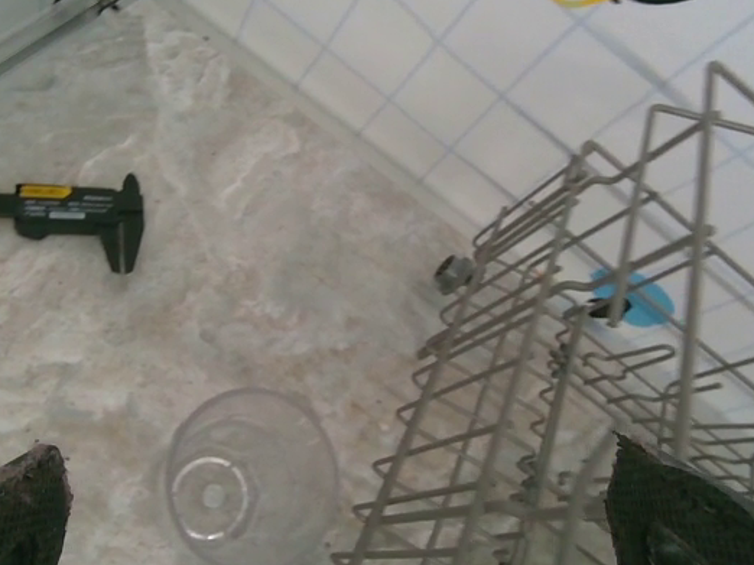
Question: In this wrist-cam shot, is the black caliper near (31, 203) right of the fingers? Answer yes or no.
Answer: no

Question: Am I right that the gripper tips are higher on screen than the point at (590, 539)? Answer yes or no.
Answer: yes

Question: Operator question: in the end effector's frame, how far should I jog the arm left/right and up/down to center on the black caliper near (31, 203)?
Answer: left: 7.4 inches and down: 1.7 inches

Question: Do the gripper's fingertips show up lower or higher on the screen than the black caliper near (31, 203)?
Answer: lower

